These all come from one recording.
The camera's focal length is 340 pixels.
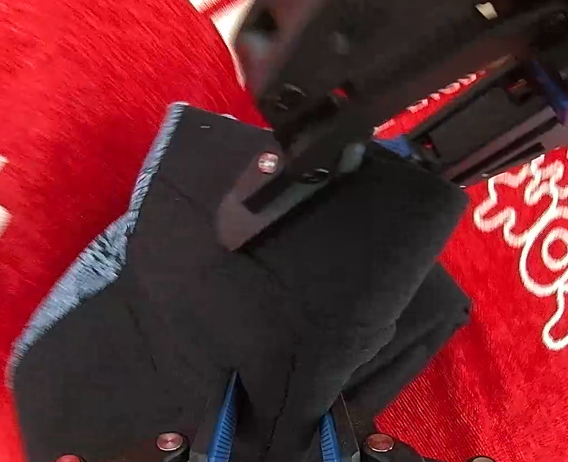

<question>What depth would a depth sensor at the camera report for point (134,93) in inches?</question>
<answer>~9.1 inches</answer>
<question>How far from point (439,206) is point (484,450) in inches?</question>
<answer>~5.7 inches</answer>
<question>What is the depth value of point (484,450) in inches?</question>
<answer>~5.2 inches</answer>
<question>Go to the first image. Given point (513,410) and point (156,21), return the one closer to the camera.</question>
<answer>point (513,410)</answer>
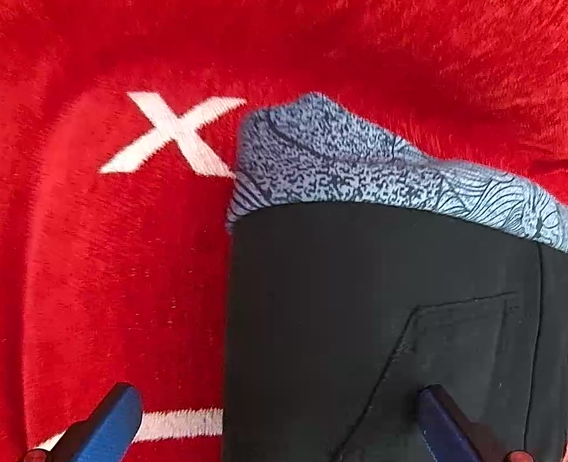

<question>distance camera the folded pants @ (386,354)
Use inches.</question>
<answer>~4.2 inches</answer>
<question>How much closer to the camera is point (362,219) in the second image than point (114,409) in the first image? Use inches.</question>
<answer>1.0 inches</answer>
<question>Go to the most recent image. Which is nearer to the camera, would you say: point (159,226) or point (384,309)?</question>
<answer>point (384,309)</answer>
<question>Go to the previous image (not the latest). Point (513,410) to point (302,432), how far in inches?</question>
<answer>~5.3 inches</answer>
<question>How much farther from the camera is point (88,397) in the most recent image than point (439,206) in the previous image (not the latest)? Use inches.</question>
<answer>1.8 inches</answer>
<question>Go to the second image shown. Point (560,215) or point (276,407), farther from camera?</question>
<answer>point (560,215)</answer>
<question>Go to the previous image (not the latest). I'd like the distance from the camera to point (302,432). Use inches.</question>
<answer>~3.7 inches</answer>
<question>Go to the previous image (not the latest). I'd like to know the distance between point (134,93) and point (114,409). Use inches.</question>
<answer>~8.6 inches</answer>
